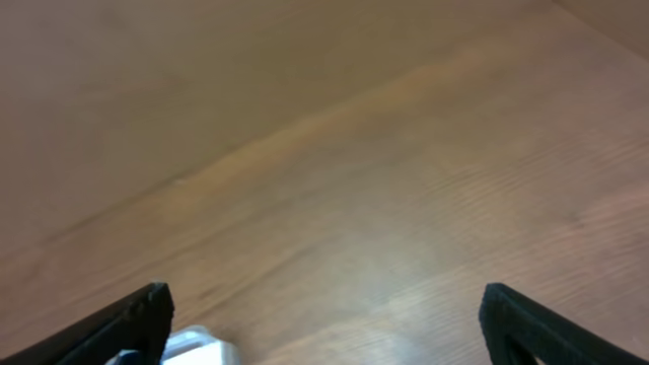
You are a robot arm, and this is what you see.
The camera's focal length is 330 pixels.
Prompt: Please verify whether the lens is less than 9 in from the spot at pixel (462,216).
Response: No.

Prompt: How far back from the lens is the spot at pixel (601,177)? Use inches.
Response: 17.2 in.

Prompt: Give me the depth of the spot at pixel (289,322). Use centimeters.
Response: 46.0 cm.

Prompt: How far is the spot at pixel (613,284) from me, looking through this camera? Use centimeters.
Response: 37.7 cm.

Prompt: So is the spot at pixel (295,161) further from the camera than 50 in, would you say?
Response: No.

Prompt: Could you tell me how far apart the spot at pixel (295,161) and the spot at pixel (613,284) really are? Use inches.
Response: 18.5 in.

